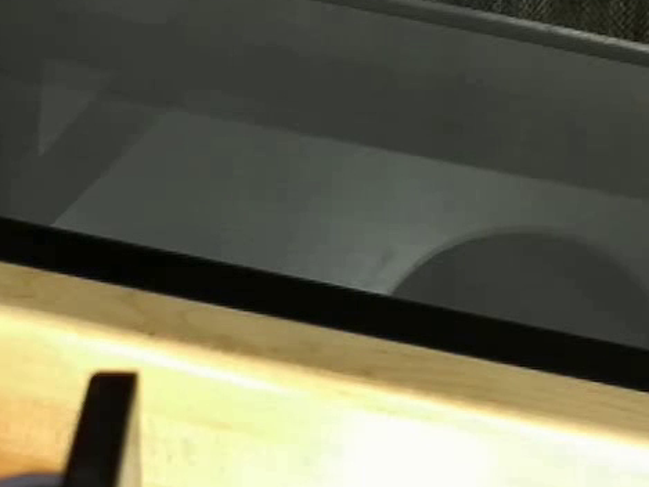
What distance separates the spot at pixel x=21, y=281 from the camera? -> 0.35 metres.
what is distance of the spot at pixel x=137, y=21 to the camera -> 1.26 metres.
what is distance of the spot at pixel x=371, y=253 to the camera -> 1.34 metres.
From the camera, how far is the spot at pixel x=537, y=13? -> 1.22 metres.
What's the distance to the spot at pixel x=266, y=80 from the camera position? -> 1.27 metres.
